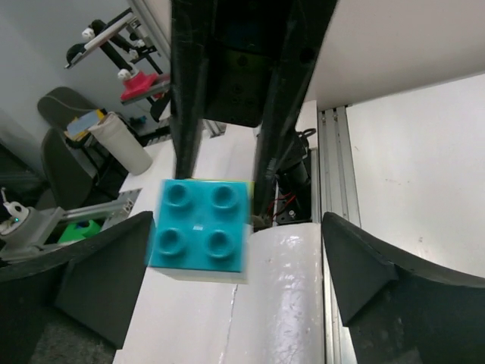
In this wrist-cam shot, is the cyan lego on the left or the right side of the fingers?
My answer: left.
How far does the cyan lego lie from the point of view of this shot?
Roughly 4 inches from the viewpoint.
